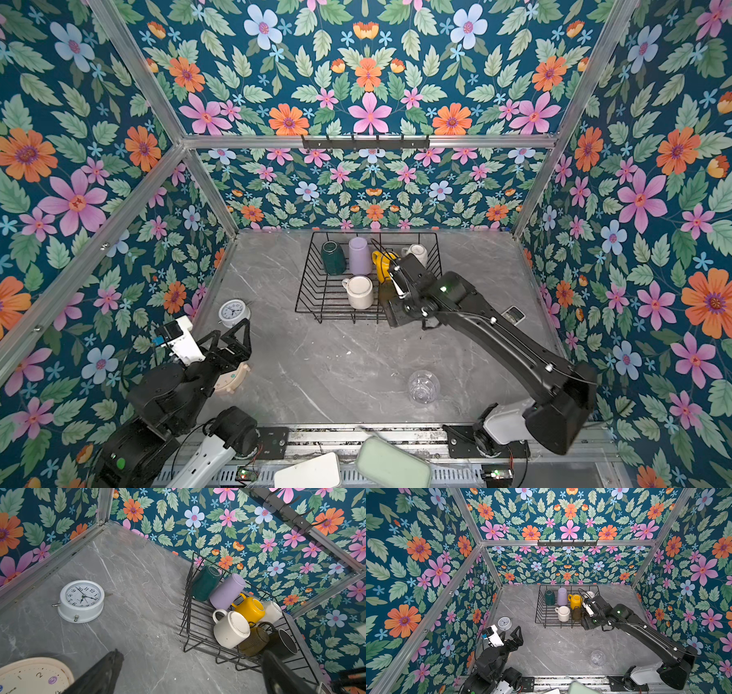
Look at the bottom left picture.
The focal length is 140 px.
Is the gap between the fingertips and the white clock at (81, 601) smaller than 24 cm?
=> No
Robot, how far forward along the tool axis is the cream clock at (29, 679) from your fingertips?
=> About 7.3 cm
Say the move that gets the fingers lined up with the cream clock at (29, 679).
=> Left: 24.4 cm, down: 14.2 cm
